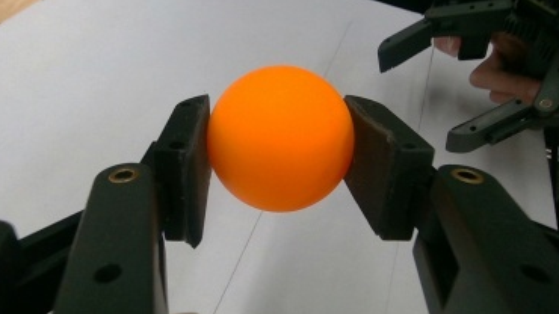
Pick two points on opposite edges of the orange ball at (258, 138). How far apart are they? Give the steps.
True size ≈ 3.4 cm
Endpoints: (207, 138), (352, 138)
Apparent size = 352 - 207 = 145 px
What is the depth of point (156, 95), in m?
0.275
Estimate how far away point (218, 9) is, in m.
0.361
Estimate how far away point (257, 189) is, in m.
0.075
